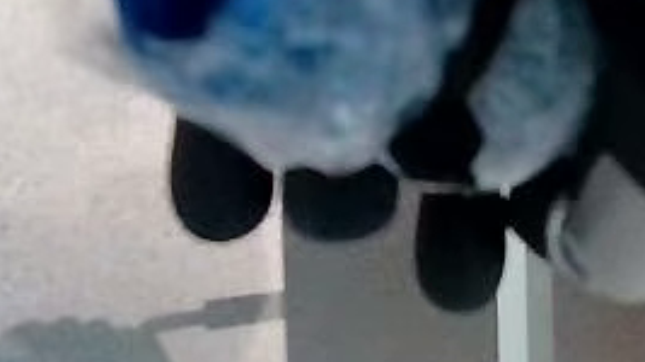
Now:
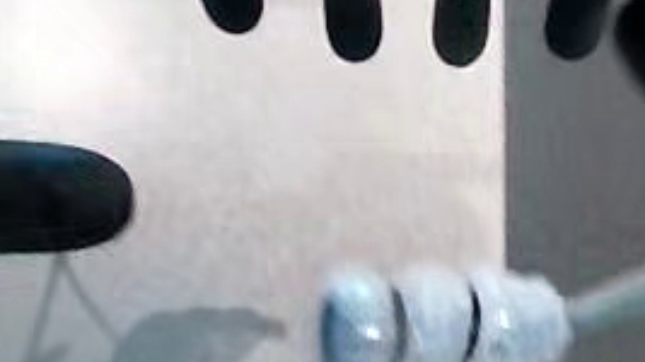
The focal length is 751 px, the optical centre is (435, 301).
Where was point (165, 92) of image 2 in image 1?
out of view
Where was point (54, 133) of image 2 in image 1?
out of view
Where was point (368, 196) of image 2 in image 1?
[112, 125]
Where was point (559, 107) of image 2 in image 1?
hidden
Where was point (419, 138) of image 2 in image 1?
hidden
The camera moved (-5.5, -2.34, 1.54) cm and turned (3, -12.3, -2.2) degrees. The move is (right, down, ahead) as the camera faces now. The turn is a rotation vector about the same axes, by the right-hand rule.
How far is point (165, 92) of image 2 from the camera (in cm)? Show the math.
In image 1: out of view, so can't triangulate
Depth by eye ≈ 51.3 cm
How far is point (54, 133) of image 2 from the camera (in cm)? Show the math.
In image 1: out of view, so can't triangulate
Depth by eye ≈ 48.7 cm
